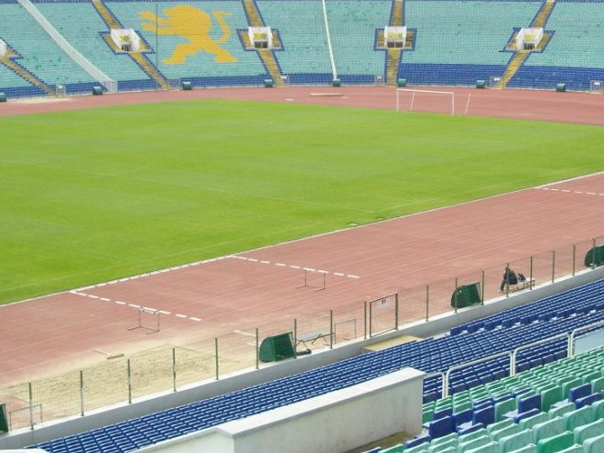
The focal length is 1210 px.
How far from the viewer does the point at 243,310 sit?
32.8m

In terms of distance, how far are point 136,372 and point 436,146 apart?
3796 cm

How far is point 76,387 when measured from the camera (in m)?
26.7

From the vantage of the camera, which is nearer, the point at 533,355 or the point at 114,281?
the point at 533,355

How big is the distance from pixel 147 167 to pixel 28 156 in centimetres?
748

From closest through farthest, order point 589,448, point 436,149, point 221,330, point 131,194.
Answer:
1. point 589,448
2. point 221,330
3. point 131,194
4. point 436,149

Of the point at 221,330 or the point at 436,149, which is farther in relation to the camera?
the point at 436,149

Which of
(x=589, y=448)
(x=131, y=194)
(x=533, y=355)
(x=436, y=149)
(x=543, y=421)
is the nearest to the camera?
(x=589, y=448)

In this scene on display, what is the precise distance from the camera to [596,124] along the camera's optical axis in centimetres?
7126

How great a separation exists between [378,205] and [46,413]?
2342 cm

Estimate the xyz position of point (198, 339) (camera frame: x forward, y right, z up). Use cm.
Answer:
(3026, -257, -280)

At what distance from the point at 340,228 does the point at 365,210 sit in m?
3.40

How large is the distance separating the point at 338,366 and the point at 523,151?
120 feet

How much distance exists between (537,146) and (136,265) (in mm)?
30887

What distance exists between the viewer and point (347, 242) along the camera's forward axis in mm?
40570

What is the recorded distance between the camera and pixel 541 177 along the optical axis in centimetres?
5288

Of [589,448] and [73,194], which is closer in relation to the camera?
[589,448]

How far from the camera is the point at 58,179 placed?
53.3 meters

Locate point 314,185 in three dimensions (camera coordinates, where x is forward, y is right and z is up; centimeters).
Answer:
(5160, 54, 177)

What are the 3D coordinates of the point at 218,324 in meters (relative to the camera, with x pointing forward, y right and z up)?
(31.46, -2.17, -2.54)

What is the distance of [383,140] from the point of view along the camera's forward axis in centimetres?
6473

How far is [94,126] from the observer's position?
236 feet

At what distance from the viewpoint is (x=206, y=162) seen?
189 ft
